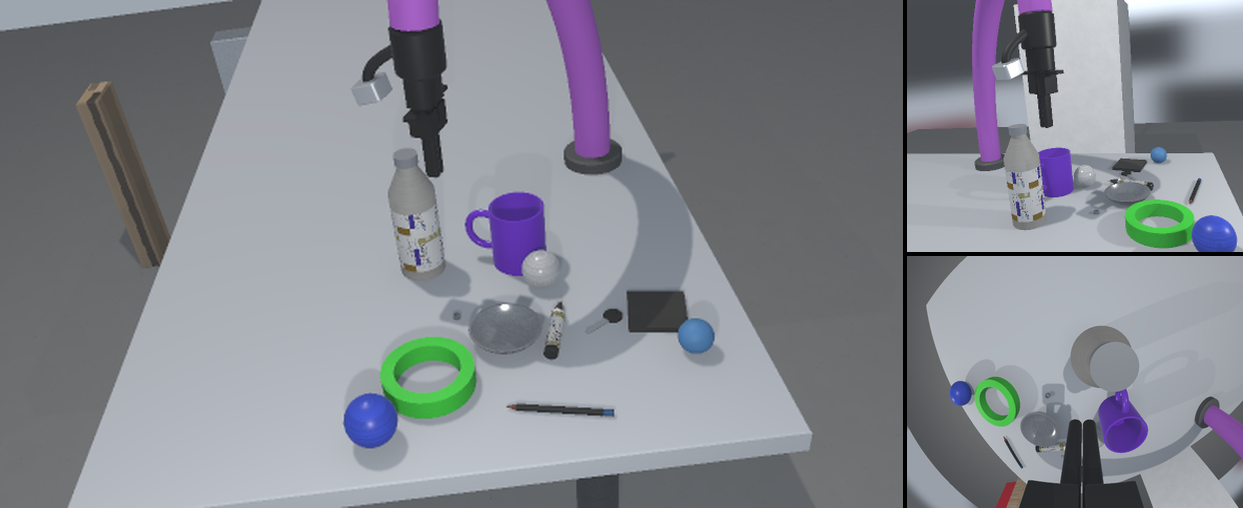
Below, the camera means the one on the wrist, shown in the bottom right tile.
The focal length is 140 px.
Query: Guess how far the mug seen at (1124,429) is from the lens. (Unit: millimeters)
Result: 263 millimeters from the camera.
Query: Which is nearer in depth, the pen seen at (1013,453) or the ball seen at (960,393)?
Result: The ball sits closer.
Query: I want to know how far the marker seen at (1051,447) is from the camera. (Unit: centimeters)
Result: The marker seen at (1051,447) sits about 29.6 centimeters away.
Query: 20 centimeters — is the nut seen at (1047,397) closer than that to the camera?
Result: No
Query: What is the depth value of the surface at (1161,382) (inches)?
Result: Somewhere near 10.2 inches.
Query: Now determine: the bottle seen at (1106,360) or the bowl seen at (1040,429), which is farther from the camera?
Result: That would be the bowl.
